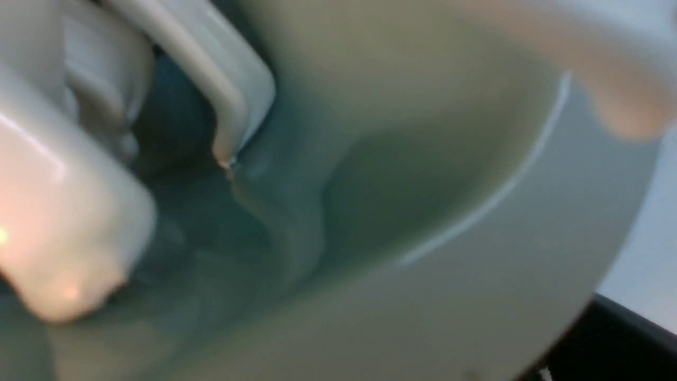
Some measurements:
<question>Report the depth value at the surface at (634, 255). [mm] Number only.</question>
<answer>132</answer>
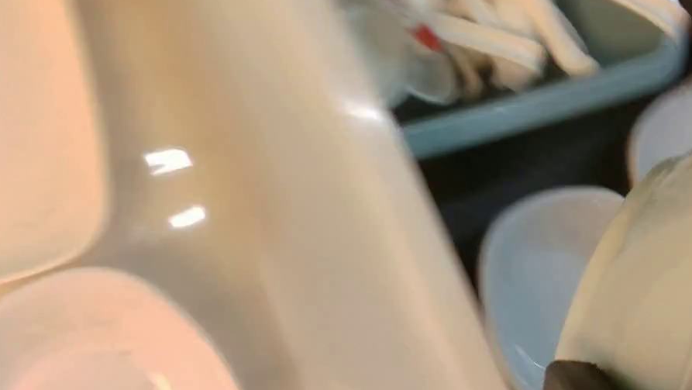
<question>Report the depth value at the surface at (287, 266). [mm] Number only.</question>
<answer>318</answer>
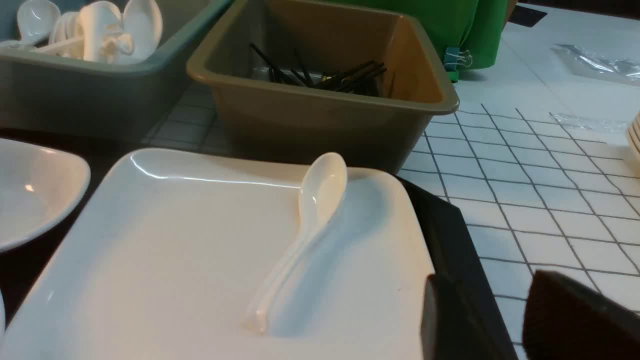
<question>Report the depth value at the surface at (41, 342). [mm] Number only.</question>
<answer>239</answer>
